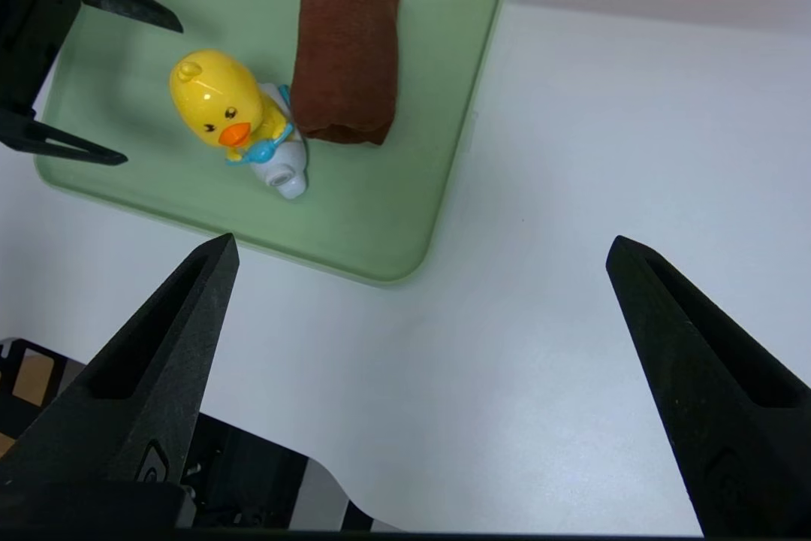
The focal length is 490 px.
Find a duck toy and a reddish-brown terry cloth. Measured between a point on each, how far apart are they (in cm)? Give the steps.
Duck toy: at (233, 110), depth ≈ 29.4 cm
Reddish-brown terry cloth: at (346, 61), depth ≈ 31.7 cm
Gap across the image ≈ 7.8 cm
Depth gap = 31.7 - 29.4 = 2.3 cm
Distance = √(gap across the image² + depth gap²) = √(7.8² + 2.3²) = 8.1 cm
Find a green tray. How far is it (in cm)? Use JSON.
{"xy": [353, 228], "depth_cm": 37.5}
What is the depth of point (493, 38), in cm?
36.2
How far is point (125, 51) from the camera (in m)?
0.44
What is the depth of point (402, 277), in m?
0.36
